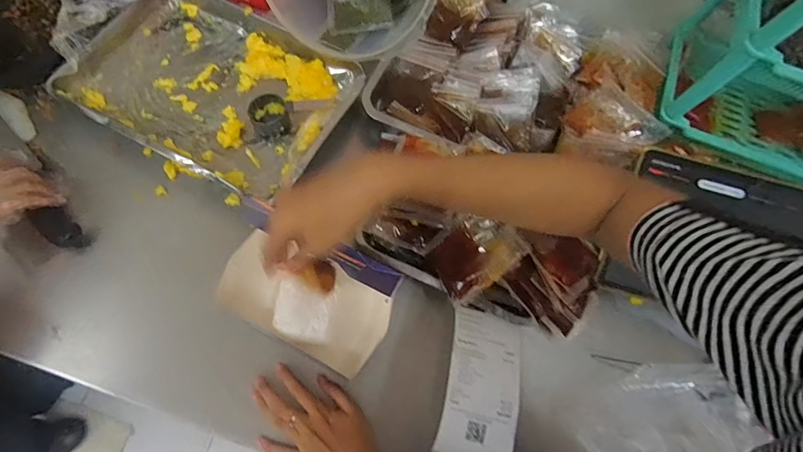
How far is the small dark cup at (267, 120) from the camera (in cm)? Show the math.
Edges: (270, 93), (270, 141)
Real size ≈ 6.9 cm
Apparent size = 141 − 93 = 48 px
Focal length ≈ 420 px
Depth = focal length × real size / apparent size = 420 × 6.9 / 48 = 60.4 cm
